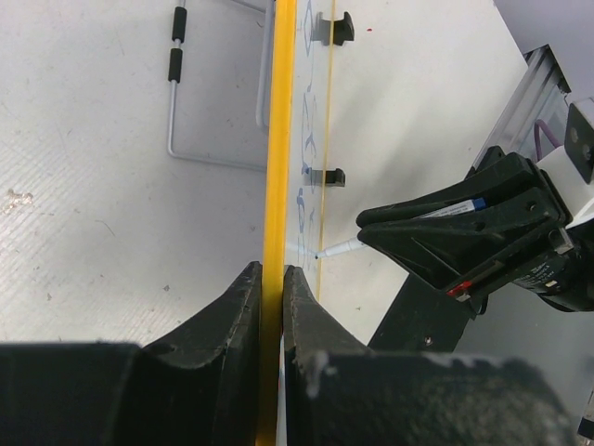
The distance between the camera and point [341, 125] comes out to 431 millimetres.
Point [512, 133] sits 597 millimetres from the camera.
From where the picture was taken, point [16, 268] is about 279 millimetres away.
